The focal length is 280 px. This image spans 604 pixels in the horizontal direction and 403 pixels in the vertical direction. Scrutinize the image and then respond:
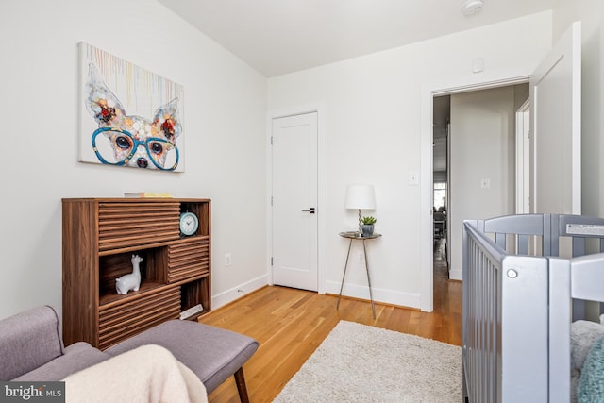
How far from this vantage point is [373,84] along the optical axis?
9.22 feet

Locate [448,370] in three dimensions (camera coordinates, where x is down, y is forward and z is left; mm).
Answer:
(979, 1646, -851)

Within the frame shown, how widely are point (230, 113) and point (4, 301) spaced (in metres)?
2.11

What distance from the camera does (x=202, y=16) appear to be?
89.0 inches

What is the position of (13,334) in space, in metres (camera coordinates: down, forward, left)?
(0.43, 0.93, 0.94)

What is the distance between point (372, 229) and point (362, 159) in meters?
0.71

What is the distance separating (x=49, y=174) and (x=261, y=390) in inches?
64.0

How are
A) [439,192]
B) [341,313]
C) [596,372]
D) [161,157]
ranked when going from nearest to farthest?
[596,372] < [161,157] < [341,313] < [439,192]

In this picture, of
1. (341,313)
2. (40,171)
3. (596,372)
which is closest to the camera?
(596,372)

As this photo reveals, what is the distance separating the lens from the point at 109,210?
4.92 ft

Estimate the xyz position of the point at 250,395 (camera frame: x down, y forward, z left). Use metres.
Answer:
(1.00, 1.46, 0.27)

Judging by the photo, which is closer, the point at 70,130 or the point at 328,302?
the point at 70,130

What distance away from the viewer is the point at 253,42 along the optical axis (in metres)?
2.63

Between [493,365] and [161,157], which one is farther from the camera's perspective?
[161,157]

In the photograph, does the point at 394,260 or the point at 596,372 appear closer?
the point at 596,372

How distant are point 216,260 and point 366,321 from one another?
1427 millimetres

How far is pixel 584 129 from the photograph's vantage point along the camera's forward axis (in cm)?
161

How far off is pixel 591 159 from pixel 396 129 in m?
1.42

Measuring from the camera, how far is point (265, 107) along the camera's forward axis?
3352 millimetres

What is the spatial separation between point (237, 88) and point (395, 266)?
2.38 metres

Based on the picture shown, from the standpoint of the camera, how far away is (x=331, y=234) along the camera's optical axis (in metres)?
3.03

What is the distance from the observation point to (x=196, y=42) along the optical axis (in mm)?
2441

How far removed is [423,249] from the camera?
2576 mm
